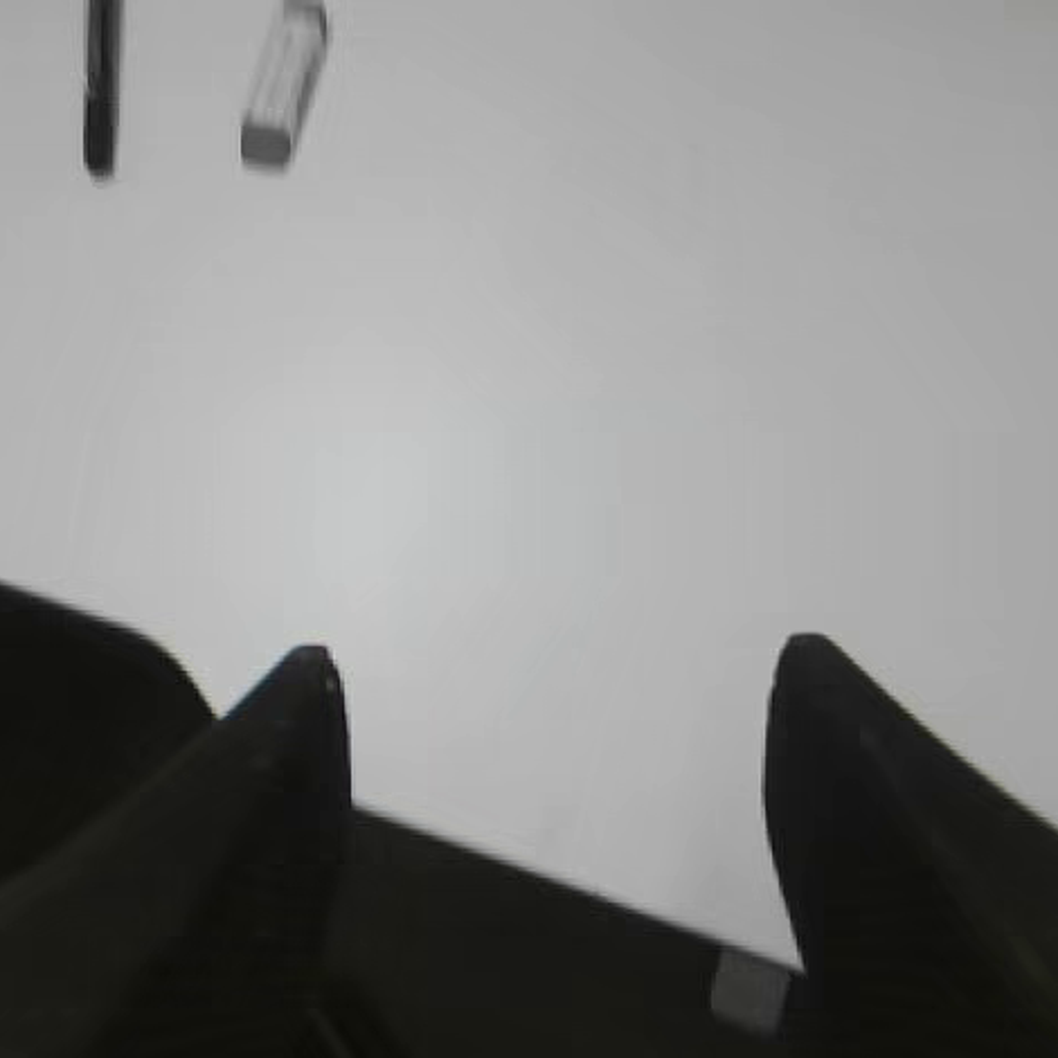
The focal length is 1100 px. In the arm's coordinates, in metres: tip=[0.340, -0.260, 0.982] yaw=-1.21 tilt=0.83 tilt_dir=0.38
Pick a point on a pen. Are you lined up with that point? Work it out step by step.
Pen: at (100, 88)
Spot straight below the gripper: (566, 872)
Offset right in the image ≈ -0.153 m
Offset up in the image ≈ 0.248 m
Image right, in the arm's axes = (cos(yaw), sin(yaw)) = (cos(-1.21), sin(-1.21)) = (0.353, -0.936)
Image up, in the arm's axes = (-sin(yaw), cos(yaw)) = (0.936, 0.353)
Move = offset right × image right + offset up × image up = -0.153 × (0.353, -0.936) + 0.248 × (0.936, 0.353) = (0.178, 0.231) m
Target = tip + move = (0.340, -0.260) + (0.178, 0.231) = (0.518, -0.029) m
Distance to move = √(0.178² + 0.231²) = 0.292 m
Lined up (within 0.02 m)? 0.292 ≥ 0.02, so no
